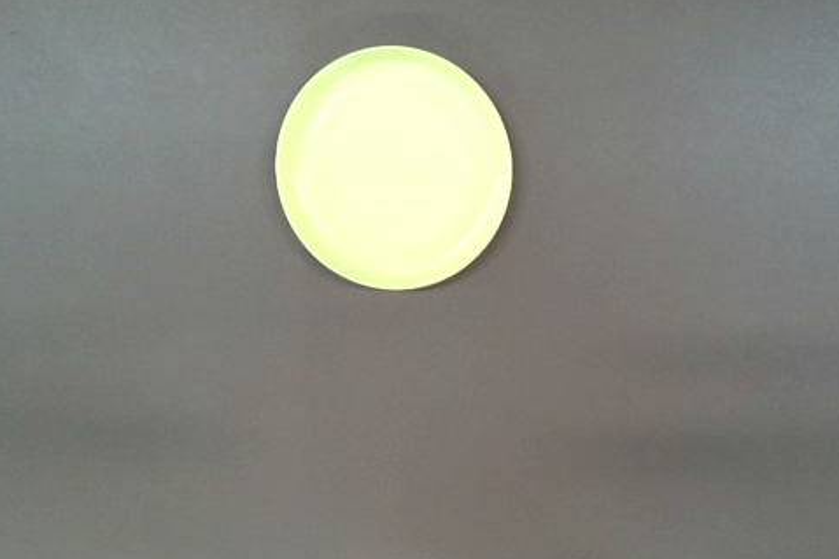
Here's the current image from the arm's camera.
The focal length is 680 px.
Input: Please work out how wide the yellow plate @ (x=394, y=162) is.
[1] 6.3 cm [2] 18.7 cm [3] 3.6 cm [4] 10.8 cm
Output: 2
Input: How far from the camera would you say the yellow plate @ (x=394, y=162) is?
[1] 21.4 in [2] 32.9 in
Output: 1
